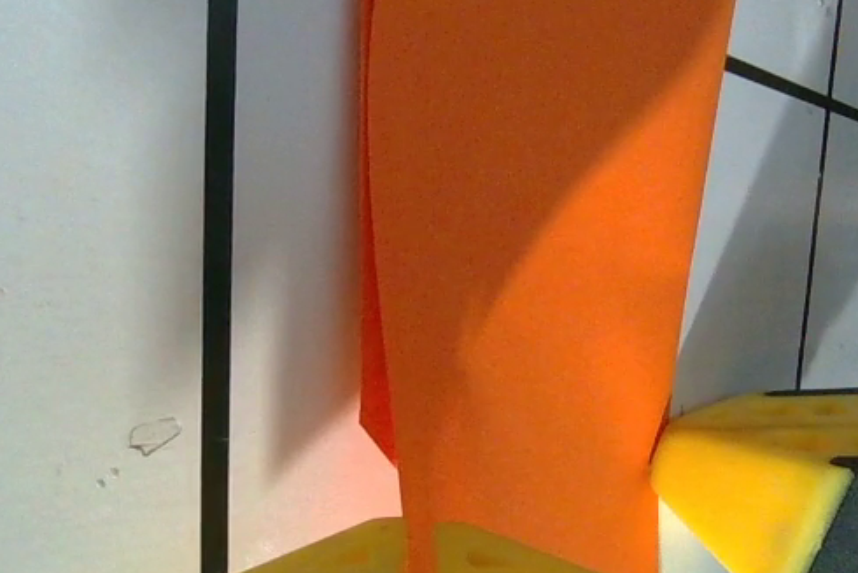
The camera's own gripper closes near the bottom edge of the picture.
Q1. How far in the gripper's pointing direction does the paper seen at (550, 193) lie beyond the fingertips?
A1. 54 mm

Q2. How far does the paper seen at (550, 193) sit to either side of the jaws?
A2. 25 mm to the right

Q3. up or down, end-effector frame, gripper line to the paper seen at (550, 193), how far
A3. 34 mm up

